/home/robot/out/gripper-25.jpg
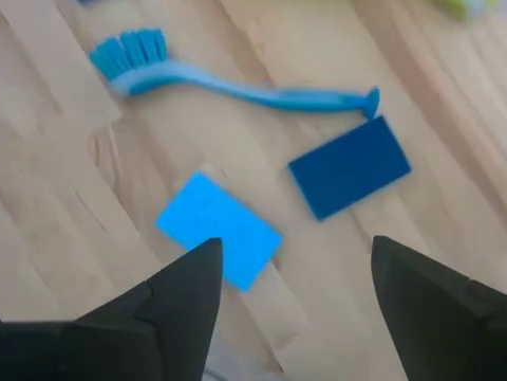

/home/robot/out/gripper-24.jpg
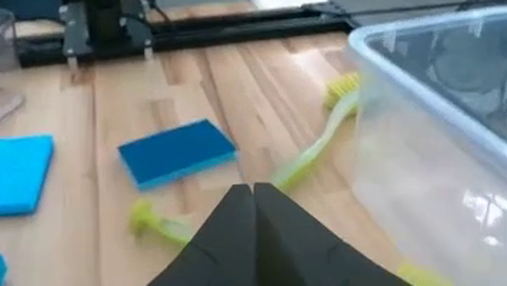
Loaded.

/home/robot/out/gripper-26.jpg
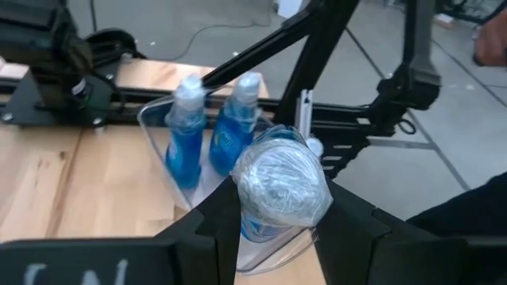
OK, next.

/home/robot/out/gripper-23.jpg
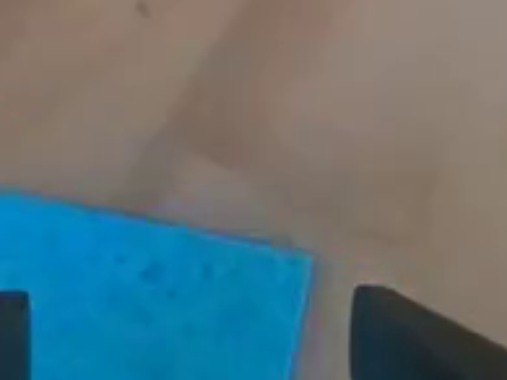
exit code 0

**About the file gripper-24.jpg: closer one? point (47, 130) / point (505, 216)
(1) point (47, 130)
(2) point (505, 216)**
(2) point (505, 216)

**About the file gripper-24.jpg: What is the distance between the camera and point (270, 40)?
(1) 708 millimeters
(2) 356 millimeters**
(1) 708 millimeters

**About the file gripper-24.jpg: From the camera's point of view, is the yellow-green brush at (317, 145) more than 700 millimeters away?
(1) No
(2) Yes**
(1) No

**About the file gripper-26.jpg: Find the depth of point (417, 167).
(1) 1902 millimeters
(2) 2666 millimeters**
(1) 1902 millimeters

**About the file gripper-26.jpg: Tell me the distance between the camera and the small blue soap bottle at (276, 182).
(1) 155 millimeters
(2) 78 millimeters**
(2) 78 millimeters

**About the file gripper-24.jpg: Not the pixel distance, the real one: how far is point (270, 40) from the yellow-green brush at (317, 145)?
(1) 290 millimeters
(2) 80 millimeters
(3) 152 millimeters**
(1) 290 millimeters

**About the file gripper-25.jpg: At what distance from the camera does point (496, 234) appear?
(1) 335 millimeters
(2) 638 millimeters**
(1) 335 millimeters

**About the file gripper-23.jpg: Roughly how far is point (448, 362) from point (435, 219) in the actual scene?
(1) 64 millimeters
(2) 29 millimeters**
(1) 64 millimeters

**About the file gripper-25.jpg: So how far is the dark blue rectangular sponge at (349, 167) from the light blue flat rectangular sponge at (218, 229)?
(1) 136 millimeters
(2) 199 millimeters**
(1) 136 millimeters

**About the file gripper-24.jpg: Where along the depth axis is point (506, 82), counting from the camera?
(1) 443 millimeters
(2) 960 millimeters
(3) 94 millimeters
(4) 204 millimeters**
(1) 443 millimeters

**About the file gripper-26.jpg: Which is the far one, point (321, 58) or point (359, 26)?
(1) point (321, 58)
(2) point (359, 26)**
(2) point (359, 26)

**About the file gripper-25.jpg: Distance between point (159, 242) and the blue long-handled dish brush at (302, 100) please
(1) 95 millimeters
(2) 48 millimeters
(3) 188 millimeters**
(3) 188 millimeters

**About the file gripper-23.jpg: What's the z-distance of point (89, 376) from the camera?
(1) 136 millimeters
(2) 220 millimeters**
(1) 136 millimeters

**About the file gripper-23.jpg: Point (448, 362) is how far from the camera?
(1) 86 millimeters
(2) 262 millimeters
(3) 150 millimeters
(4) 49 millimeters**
(1) 86 millimeters

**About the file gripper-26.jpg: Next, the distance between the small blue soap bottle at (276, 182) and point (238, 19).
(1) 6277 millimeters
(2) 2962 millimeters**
(2) 2962 millimeters

